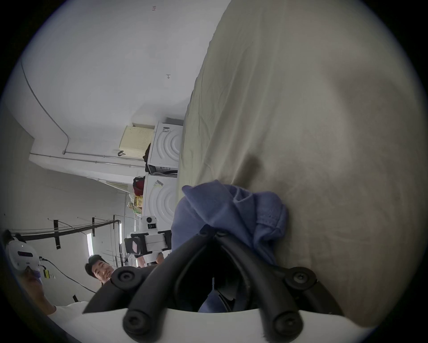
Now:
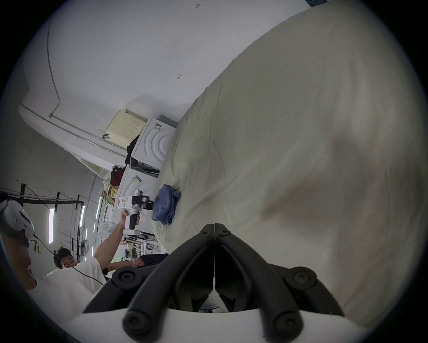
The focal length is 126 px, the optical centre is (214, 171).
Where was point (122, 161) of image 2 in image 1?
[142, 171]
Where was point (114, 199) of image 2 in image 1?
[141, 208]
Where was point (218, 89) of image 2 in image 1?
[202, 72]
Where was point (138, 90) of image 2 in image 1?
[136, 102]
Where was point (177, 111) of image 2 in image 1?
[179, 109]
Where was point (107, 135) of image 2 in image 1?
[121, 152]
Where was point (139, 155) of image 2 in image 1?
[156, 161]
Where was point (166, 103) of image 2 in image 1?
[167, 105]
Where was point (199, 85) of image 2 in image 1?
[190, 78]
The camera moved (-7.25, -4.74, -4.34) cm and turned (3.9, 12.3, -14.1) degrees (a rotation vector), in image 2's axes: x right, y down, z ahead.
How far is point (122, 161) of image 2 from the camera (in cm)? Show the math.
Same point in image 1: (142, 171)
Lens distortion: too large to triangulate
Depth: about 171.8 cm
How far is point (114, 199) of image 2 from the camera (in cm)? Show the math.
Same point in image 1: (141, 208)
Lens distortion: too large to triangulate
Depth: about 99.1 cm
